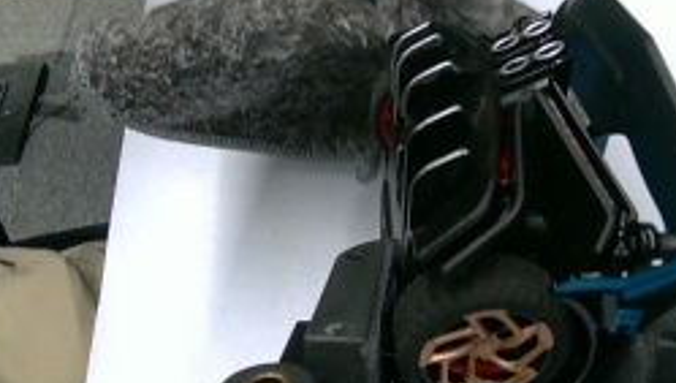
Taking depth into account, the spot at (112,378) and the spot at (403,330) are seven inches apart.
The z-distance from the camera to the spot at (9,1) is sixty-four inches.
Along the camera's viewing axis, the spot at (28,311) is thirteen inches out.
The distance from the camera to the spot at (112,378) is eight inches.
Between the spot at (403,330) and the spot at (112,129), the nearer to the camera turns out to be the spot at (403,330).
The spot at (251,343) appears at a camera distance of eight inches.
